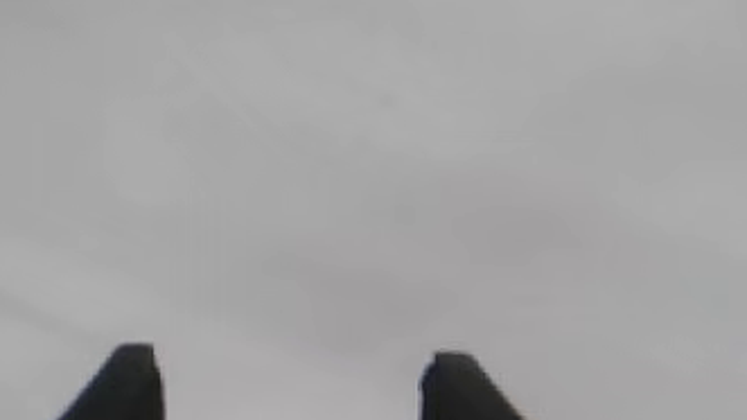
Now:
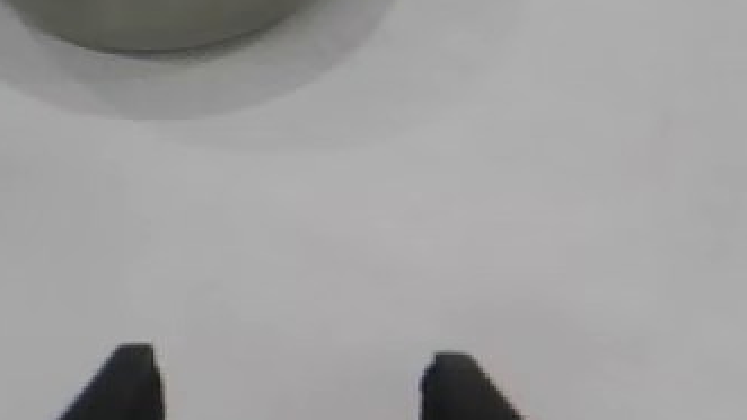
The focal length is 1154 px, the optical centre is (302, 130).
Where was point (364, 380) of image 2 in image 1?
[378, 224]
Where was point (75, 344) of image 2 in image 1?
[63, 187]
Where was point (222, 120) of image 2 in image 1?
out of view
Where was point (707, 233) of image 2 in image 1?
out of view
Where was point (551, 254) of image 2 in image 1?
[586, 78]
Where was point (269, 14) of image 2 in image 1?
out of view
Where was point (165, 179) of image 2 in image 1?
out of view
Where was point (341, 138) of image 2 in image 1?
out of view
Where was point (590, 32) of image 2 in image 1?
out of view
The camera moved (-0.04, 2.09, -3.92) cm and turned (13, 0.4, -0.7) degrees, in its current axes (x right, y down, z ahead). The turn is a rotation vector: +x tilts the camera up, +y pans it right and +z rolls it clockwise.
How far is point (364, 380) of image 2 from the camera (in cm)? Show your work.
Match in image 1: (378, 224)
Lens distortion: small
Corrected for the turn = (378, 224) rotated by (-13, -0.4, 0.7) degrees = (370, 498)
Disparity in y = 498 - 380 = 118 px
Pixels from centre = 498 - 130 = 368 px
Depth = (focal length × move down - pixels from centre × move ahead) / disparity = (1154 × 2.09 - 368 × (-3.92)) / 118 = (2411.86 - (-1442.56)) / 118 = 3854.42 / 118 = 32.7 cm
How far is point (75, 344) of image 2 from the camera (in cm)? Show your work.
Match in image 1: (63, 187)
Lens distortion: small
Corrected for the turn = (63, 187) rotated by (-13, -0.4, 0.7) degrees = (43, 454)
Disparity in y = 454 - 344 = 110 px
Pixels from centre = 454 - 130 = 324 px
Depth = (focal length × move down - pixels from centre × move ahead) / disparity = (1154 × 2.09 - 324 × (-3.92)) / 110 = (2411.86 - (-1270.08)) / 110 = 3681.94 / 110 = 33.5 cm
